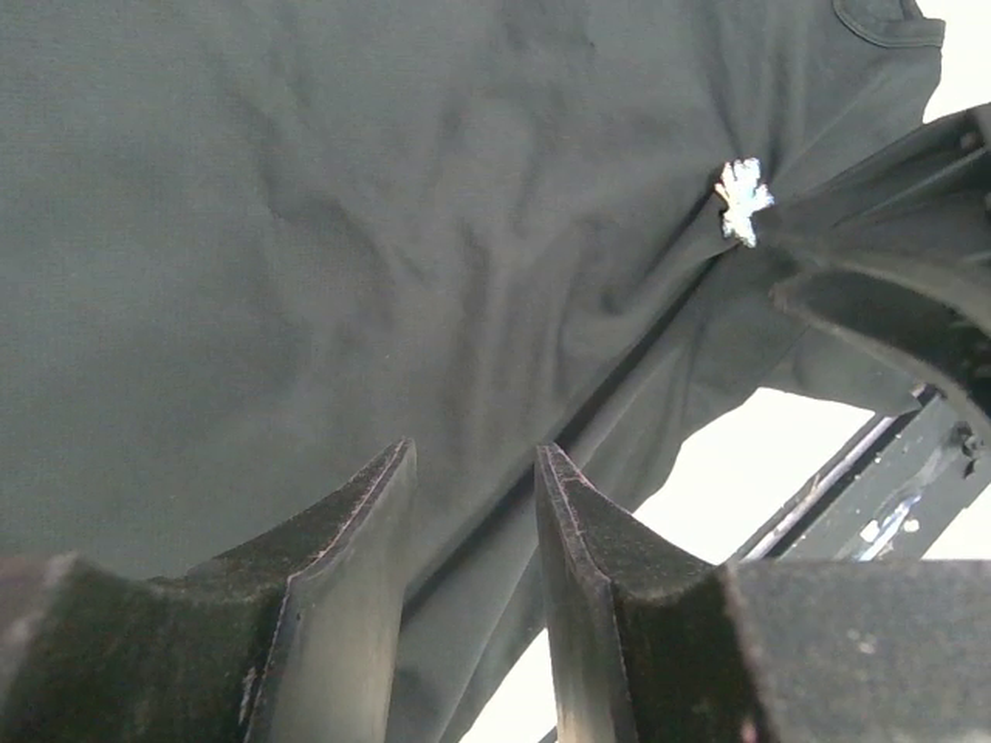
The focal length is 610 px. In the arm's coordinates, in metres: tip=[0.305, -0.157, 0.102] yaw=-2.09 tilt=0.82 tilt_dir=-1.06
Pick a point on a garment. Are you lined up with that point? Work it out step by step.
Garment: at (312, 232)
Going straight down, the gripper lands at: (371, 390)
Gap right in the image ≈ -0.018 m
Gap up in the image ≈ 0.055 m
Image right, in the arm's axes = (cos(yaw), sin(yaw)) = (cos(-2.09), sin(-2.09)) = (-0.496, -0.868)
Image up, in the arm's axes = (-sin(yaw), cos(yaw)) = (0.868, -0.496)
Move = gap right * image right + gap up * image up = -0.018 * (-0.496, -0.868) + 0.055 * (0.868, -0.496) = (0.057, -0.012) m
New position = tip + move = (0.305, -0.157) + (0.057, -0.012) = (0.362, -0.169) m
Length of the move = sqrt(0.057^2 + (-0.012)^2) = 0.058 m
Lined up (within 0.02 m)? 0.058 >= 0.02, so no
